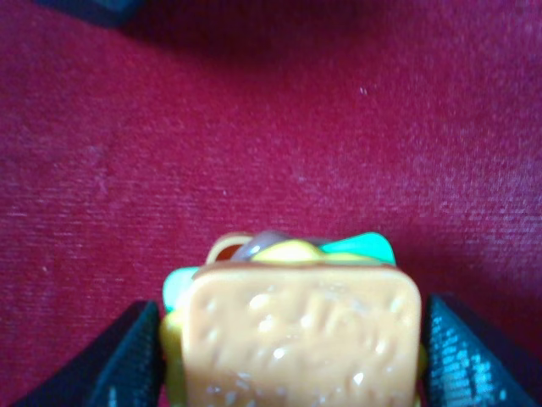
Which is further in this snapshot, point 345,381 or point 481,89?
point 481,89

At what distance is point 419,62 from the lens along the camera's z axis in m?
0.180

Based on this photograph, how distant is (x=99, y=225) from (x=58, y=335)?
0.343 ft

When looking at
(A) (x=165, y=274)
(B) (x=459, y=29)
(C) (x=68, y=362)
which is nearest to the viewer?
(C) (x=68, y=362)

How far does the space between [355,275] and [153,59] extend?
0.122 metres

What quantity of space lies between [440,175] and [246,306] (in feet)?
0.373

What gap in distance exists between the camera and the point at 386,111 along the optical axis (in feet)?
0.601

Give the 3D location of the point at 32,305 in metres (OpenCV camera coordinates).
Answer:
(-0.093, 0.039, 0.204)

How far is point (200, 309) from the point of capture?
0.100 m

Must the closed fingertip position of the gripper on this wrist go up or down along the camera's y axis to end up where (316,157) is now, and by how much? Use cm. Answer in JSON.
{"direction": "up", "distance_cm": 4.9}

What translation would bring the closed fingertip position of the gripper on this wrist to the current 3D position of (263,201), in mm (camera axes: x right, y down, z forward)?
(-7, -33, 72)

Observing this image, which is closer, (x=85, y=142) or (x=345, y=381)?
(x=345, y=381)

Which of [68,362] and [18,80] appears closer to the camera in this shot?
[68,362]

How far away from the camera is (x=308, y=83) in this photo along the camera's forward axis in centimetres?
18.3

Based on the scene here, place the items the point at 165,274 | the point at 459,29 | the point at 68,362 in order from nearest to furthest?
1. the point at 68,362
2. the point at 459,29
3. the point at 165,274

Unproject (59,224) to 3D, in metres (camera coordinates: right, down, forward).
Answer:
(-0.080, 0.007, 0.197)

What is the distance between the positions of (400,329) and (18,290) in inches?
6.35

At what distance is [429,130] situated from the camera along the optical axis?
18.4cm

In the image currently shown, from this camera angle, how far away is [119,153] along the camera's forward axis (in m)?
0.191

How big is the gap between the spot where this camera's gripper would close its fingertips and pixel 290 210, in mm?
78

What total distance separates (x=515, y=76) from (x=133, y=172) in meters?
0.141

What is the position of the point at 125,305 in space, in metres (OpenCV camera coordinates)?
(-0.056, 0.039, 0.202)

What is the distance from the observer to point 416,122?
0.183 metres

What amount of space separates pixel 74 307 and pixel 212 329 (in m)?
0.123

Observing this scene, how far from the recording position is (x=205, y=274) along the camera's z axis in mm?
100

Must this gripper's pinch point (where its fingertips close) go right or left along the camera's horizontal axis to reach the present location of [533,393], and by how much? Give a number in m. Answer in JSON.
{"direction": "right", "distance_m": 0.041}

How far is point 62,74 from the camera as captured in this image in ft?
0.613
